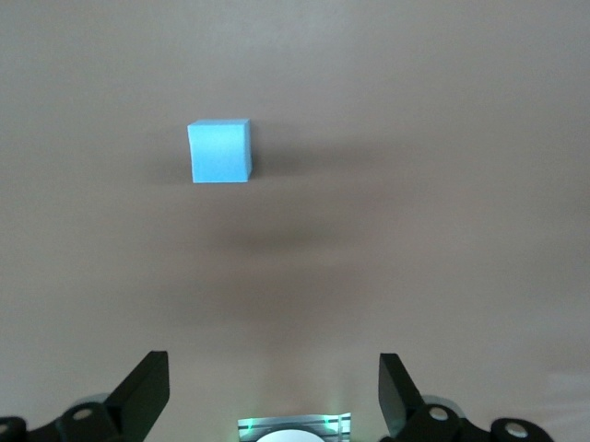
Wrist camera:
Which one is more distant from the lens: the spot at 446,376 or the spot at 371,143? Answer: The spot at 446,376
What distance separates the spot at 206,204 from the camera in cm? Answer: 45.5cm
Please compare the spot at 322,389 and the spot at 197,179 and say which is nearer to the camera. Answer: The spot at 197,179
